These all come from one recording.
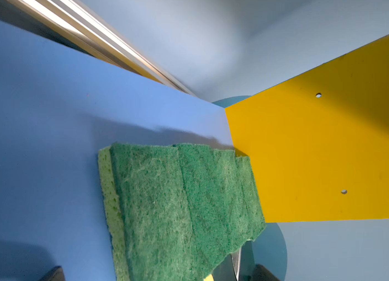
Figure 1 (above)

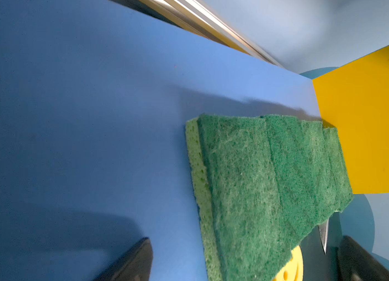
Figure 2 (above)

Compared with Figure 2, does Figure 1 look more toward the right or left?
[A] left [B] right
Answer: [B] right
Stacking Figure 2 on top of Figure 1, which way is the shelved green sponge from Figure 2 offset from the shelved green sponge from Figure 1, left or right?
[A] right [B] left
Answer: [A] right
